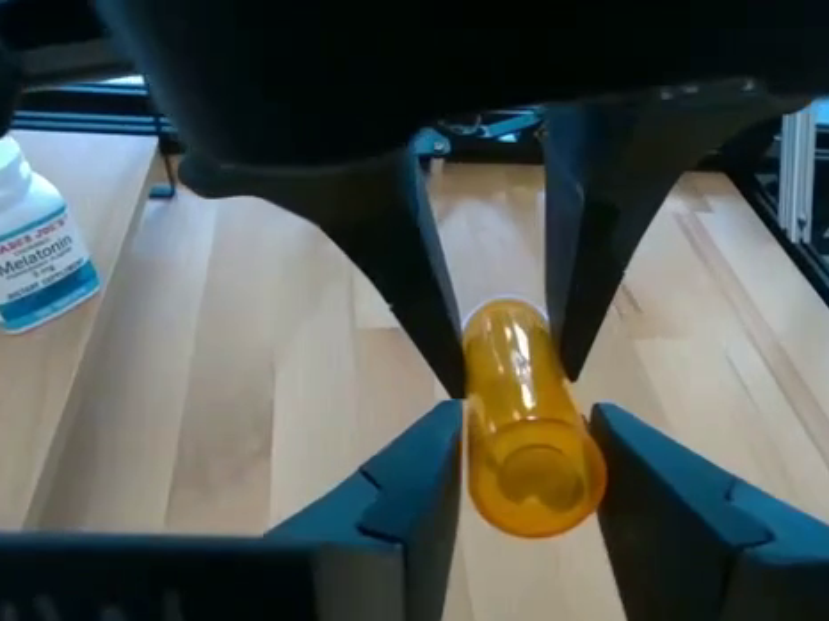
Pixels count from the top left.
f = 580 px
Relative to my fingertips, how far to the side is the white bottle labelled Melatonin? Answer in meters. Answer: That's 0.213 m to the left.
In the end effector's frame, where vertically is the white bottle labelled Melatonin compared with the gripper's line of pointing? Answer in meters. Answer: 0.009 m up relative to the gripper axis.
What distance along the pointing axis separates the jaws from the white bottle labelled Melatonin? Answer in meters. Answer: Approximately 0.150 m.
